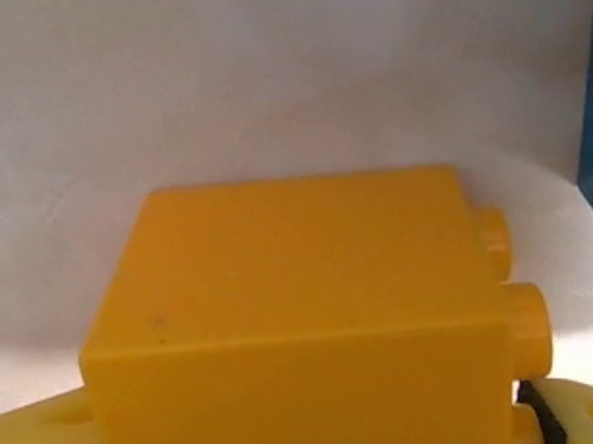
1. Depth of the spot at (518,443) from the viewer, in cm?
7.9 centimeters
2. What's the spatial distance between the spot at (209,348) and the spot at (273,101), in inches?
1.3 inches
